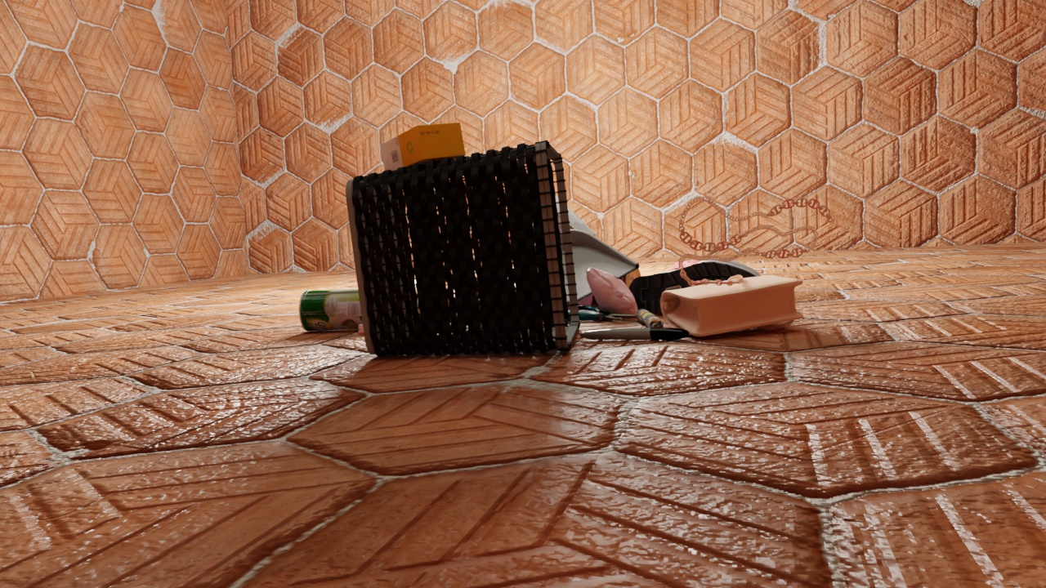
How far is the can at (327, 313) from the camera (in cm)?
121.5
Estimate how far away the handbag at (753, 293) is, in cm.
96.7
